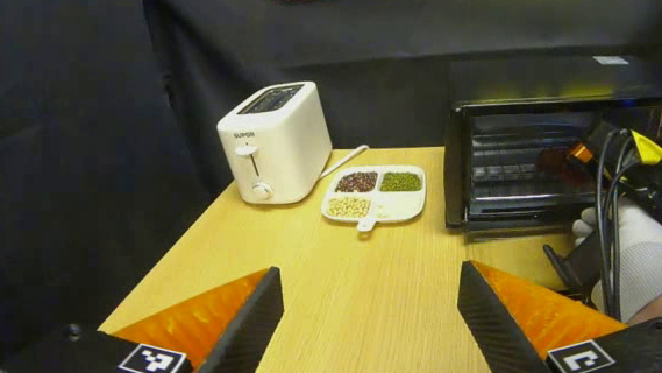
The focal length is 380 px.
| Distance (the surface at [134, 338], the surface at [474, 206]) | 420 mm |
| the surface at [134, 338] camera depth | 96 mm |
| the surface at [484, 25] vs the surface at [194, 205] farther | the surface at [194, 205] |
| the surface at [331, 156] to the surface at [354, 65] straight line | 203 mm |
